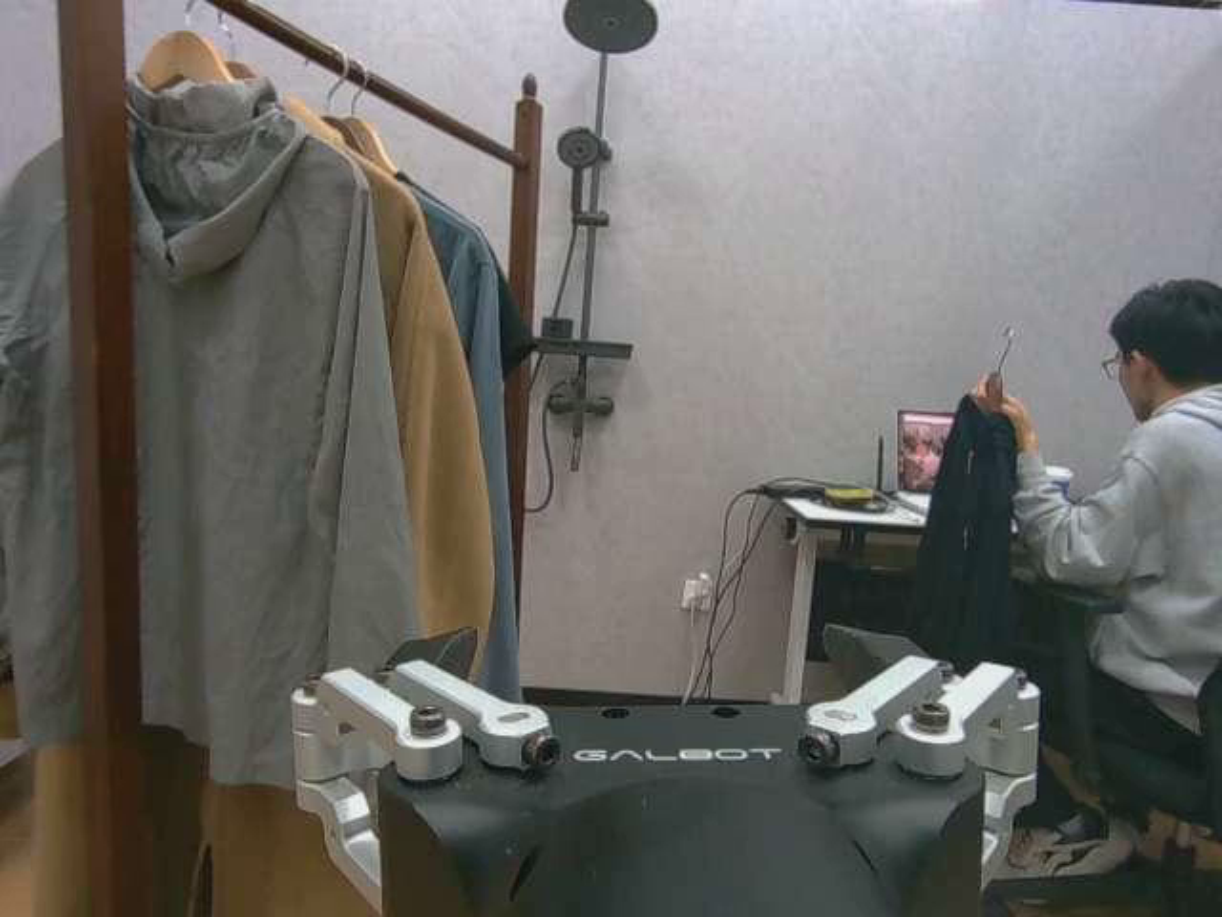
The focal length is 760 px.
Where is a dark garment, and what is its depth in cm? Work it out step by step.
Pixel: (965, 612)
Edges: (923, 534), (1009, 534)
Span in pixels = 1009 − 923 = 86 px
Actual span ≈ 17.3 cm
Distance = focal length × actual span / span in pixels = 760 × 17.3 / 86 = 152.9 cm
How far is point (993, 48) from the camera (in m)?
2.104
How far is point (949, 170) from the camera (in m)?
2.146
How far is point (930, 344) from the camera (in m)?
2.208
